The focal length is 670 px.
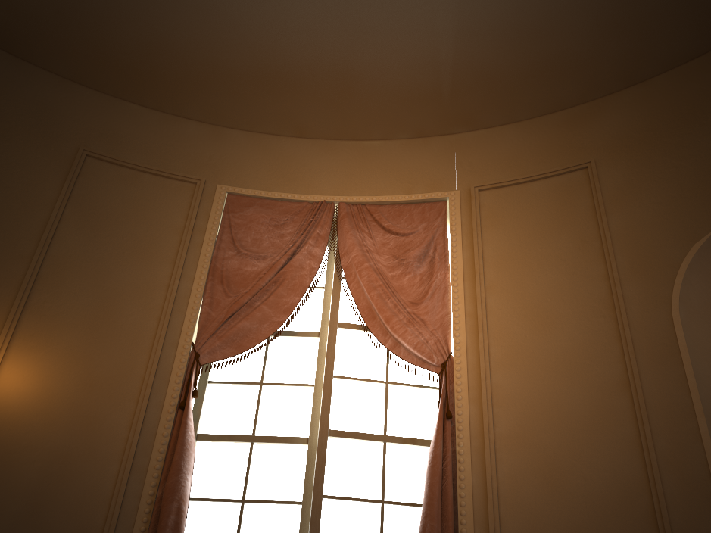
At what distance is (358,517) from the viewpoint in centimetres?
299

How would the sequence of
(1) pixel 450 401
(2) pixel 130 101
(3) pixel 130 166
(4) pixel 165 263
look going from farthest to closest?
(2) pixel 130 101, (3) pixel 130 166, (4) pixel 165 263, (1) pixel 450 401

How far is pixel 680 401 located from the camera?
8.96ft

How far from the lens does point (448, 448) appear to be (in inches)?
117

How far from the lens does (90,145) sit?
3.92 meters

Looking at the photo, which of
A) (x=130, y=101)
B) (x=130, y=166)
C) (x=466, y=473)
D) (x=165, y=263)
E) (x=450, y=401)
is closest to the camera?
(x=466, y=473)

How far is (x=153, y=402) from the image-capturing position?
10.3ft

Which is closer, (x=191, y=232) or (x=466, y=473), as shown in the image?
(x=466, y=473)

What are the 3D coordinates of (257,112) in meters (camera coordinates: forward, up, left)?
(4.22, 0.95, 0.60)

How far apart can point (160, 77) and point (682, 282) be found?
3.07 meters

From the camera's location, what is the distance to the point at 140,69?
403 centimetres

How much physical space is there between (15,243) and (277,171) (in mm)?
1499

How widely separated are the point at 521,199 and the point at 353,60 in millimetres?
1234

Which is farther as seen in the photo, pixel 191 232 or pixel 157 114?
pixel 157 114

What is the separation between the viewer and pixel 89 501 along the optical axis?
9.28 ft

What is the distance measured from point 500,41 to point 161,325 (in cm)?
235

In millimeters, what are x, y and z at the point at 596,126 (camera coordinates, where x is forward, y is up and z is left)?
(3849, 805, -1381)

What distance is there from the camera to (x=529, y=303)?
333cm

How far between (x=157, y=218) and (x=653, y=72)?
9.53 ft

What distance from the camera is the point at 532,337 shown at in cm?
321

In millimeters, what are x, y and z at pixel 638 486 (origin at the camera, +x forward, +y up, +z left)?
(2614, -883, -1137)

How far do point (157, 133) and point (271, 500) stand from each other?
2298mm

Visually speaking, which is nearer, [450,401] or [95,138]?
[450,401]
